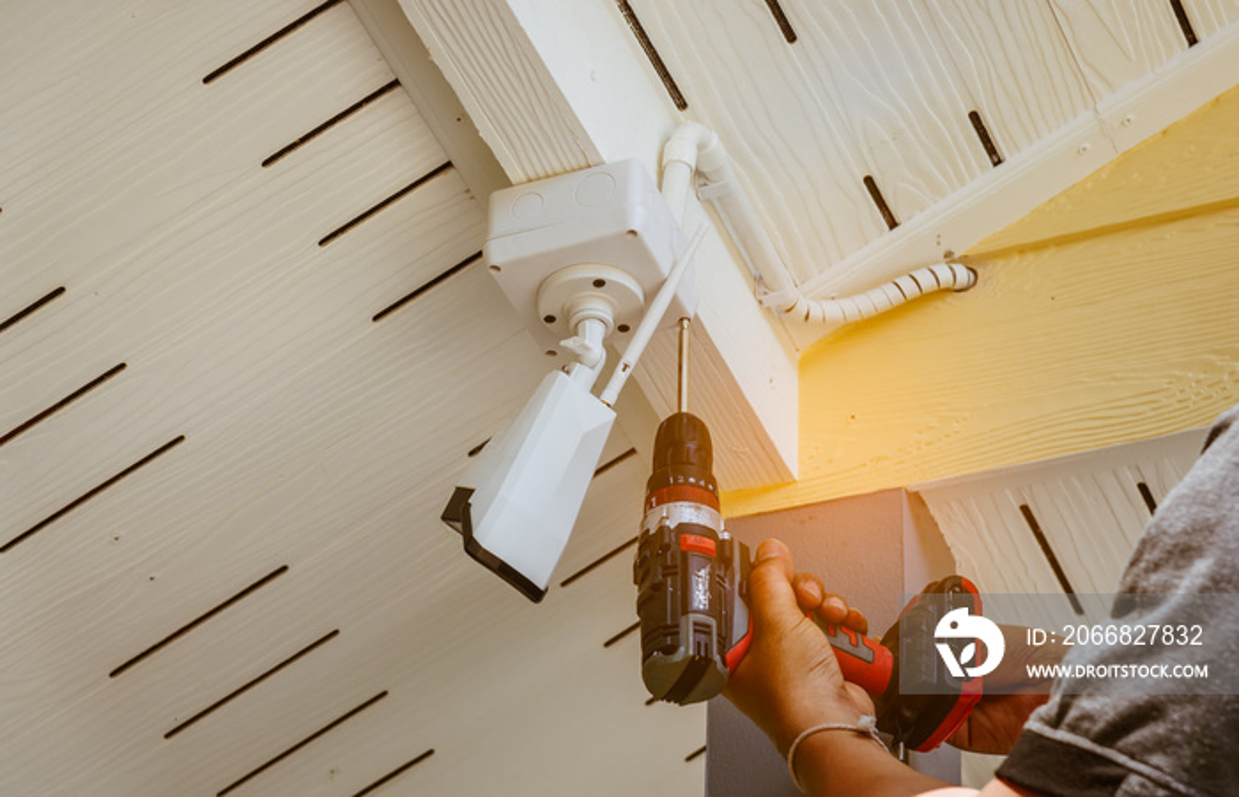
**gripper aperture needed for the cordless drill located at (723, 624)?**
about 8.4 cm

**gripper aperture needed for the white cctv camera located at (570, 317)?**
about 9.5 cm

**The camera housing located at (531, 484) — depth?**
about 90.0 cm

**Estimate how far from the lens the white cctv camera located at (570, 317) is.**
about 99.7 cm

